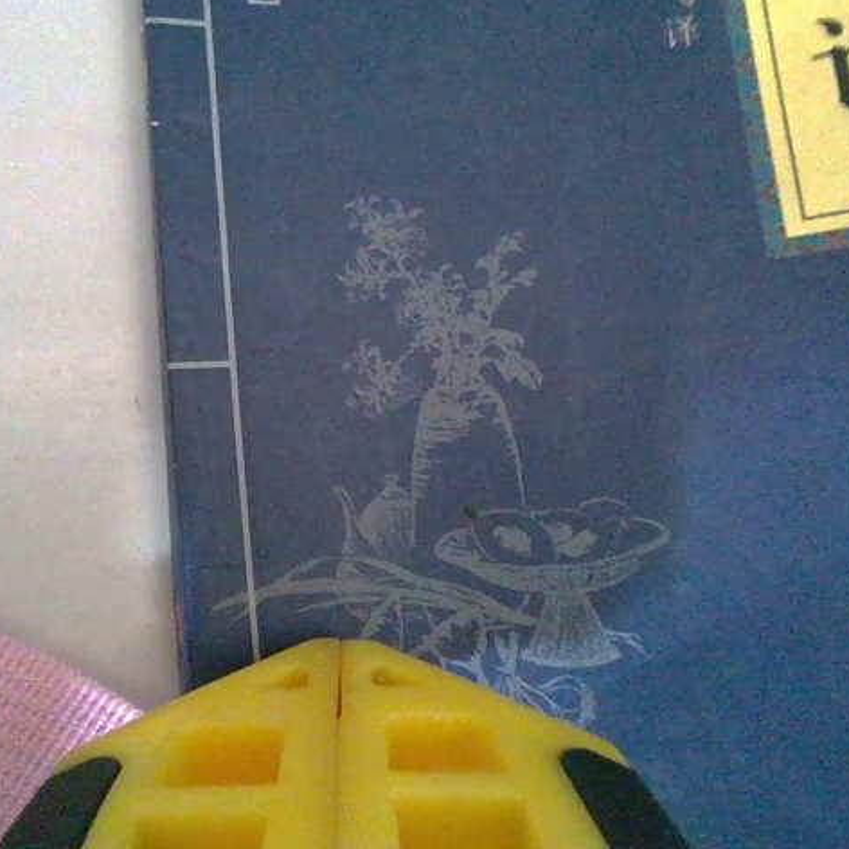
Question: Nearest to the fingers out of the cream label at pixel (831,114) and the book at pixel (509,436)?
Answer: the book

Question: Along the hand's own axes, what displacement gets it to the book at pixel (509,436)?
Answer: right by 24 mm, up by 26 mm, forward by 20 mm

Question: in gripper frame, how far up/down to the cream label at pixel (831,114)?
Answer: up by 67 mm

